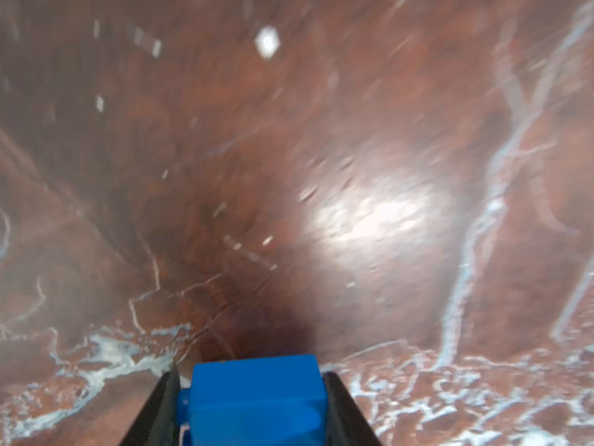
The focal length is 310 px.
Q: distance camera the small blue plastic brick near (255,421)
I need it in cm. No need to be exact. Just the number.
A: 8
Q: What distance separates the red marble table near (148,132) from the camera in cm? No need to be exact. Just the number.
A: 8
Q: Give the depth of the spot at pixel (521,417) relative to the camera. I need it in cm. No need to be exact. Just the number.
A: 13
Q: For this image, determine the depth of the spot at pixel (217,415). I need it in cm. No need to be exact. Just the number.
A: 8
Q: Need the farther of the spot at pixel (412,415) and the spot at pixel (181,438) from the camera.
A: spot at pixel (412,415)
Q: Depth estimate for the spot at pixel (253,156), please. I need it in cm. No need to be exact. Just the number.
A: 8
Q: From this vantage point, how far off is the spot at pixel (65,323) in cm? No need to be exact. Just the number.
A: 9
